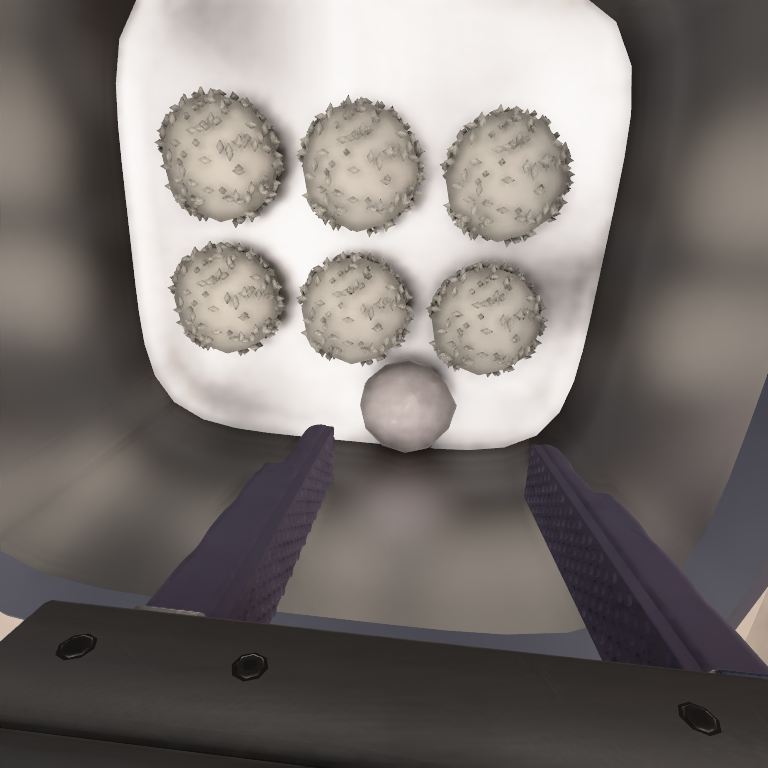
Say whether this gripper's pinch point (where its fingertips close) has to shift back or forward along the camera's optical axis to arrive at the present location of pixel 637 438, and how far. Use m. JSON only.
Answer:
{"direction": "forward", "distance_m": 0.025}

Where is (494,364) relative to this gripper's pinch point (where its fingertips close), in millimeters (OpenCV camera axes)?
(47, -44, 87)

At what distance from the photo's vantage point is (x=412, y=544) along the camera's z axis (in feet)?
0.814

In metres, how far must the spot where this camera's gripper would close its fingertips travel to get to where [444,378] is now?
0.134

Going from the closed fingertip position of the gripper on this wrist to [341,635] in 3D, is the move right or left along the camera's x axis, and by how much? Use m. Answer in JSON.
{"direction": "left", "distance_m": 0.025}

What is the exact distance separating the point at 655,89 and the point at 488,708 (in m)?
0.278

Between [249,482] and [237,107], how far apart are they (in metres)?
0.214

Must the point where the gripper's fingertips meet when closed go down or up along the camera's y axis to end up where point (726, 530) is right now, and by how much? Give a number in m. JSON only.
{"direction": "down", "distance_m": 0.019}

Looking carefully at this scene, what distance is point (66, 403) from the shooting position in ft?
0.856

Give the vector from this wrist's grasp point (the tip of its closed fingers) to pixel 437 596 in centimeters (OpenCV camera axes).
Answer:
(0.5, 6.2, 1.2)

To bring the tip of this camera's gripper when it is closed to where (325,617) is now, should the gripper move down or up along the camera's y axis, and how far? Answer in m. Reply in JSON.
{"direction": "down", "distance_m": 0.065}

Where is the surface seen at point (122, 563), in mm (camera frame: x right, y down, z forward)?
(-119, 82, 222)

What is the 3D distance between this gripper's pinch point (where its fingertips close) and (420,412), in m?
0.089

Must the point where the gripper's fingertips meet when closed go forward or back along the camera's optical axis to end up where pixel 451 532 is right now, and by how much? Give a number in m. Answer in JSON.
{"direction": "forward", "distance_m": 0.053}

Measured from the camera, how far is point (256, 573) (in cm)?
10.6

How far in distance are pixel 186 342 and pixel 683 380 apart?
29.5 centimetres

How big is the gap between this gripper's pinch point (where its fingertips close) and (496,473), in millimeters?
118

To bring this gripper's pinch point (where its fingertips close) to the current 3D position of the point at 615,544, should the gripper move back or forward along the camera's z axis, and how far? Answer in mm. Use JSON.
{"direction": "back", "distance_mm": 81}

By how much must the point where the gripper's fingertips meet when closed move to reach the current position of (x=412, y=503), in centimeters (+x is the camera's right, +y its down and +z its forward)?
(-0.3, 3.6, 7.5)

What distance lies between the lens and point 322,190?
10.38 inches
